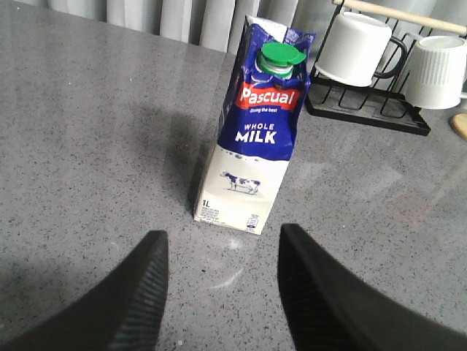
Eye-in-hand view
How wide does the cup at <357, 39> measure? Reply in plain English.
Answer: Something like 5.1 in.
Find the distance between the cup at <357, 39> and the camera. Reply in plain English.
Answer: The depth is 20.9 in.
